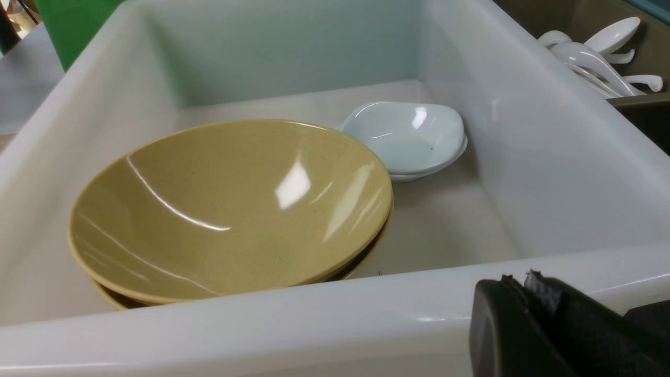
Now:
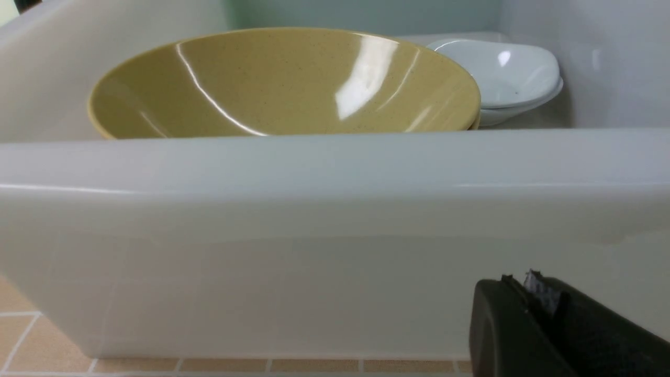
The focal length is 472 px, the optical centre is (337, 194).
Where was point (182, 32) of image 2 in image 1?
[130, 125]
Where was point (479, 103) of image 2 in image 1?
[390, 200]
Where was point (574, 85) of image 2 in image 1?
[477, 141]
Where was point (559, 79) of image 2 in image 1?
[464, 137]
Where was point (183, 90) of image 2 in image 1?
[141, 198]
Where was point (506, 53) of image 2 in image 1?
[420, 113]
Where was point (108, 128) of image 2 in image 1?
[86, 267]
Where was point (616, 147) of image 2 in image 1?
[464, 285]
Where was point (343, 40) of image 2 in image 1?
[277, 131]
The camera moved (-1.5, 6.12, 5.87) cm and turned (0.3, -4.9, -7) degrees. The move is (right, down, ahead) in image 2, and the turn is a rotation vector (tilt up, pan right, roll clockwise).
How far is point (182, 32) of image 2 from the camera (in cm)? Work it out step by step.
Match in image 1: (130, 125)
Lens distortion: small
Corrected for the turn = (130, 125) rotated by (-0.3, 4.9, 7) degrees = (186, 108)
Disparity in y = 108 − 32 = 76 px
Pixels from centre = 108 − 194 = -86 px
Depth = (focal length × move down − pixels from centre × move ahead) ÷ disparity = (472 × 6.12 − (-86) × 5.87) ÷ 76 = (2888.64 − (-504.82)) ÷ 76 = 3393.46 ÷ 76 = 44.7 cm
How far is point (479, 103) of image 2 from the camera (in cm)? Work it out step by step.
Match in image 1: (390, 200)
Lens distortion: small
Corrected for the turn = (390, 200) rotated by (-0.3, 4.9, 7) degrees = (430, 212)
Disparity in y = 212 − 103 = 109 px
Pixels from centre = 212 − 194 = 18 px
Depth = (focal length × move down − pixels from centre × move ahead) ÷ disparity = (472 × 6.12 − 18 × 5.87) ÷ 109 = (2888.64 − 105.66) ÷ 109 = 2782.98 ÷ 109 = 25.5 cm
